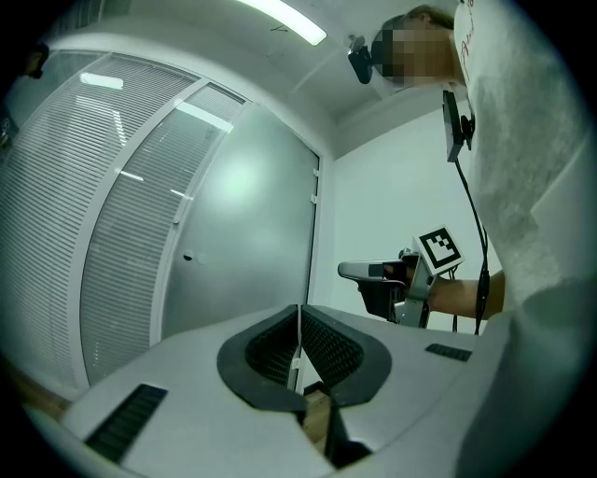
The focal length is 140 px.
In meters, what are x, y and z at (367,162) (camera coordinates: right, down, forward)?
(0.666, -0.736, 1.215)

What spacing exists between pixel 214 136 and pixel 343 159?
4.402 ft

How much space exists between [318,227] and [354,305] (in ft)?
2.177

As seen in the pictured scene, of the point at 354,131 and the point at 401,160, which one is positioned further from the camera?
the point at 354,131

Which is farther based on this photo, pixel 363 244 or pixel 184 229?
pixel 363 244

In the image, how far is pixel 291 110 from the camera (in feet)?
4.053

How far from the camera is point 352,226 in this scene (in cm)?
115.8

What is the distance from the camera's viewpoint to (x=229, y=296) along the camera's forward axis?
0.645 metres

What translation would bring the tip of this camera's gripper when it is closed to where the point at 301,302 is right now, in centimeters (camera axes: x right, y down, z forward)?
(0.9, 40.7, 82.9)

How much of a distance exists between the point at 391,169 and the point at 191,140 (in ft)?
4.765

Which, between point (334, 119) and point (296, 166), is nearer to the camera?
point (296, 166)

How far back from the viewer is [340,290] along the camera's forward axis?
1.047 metres

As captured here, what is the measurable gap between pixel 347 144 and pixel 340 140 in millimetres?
190

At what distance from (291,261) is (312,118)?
180.3 cm

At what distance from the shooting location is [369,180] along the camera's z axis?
1.142 metres

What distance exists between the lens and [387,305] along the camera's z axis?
183 mm

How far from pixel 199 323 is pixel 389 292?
0.758 metres

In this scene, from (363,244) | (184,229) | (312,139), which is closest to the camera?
(184,229)

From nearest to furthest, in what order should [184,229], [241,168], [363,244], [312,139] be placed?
[184,229] → [241,168] → [363,244] → [312,139]

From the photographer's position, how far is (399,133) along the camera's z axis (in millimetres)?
984

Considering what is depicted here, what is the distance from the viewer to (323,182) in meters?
1.309

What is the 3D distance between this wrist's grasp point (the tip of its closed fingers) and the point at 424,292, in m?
0.163

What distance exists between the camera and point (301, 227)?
41.52 inches

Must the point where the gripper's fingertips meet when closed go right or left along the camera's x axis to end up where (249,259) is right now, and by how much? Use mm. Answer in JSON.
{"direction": "left", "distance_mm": 283}

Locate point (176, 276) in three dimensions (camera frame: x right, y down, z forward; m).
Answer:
(-0.543, 0.174, 0.497)

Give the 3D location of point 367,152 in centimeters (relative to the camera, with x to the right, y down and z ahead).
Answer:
(69.8, -87.8, 124.4)

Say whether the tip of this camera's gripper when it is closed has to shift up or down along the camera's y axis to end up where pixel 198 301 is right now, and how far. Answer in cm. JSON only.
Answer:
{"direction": "down", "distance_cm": 24.1}
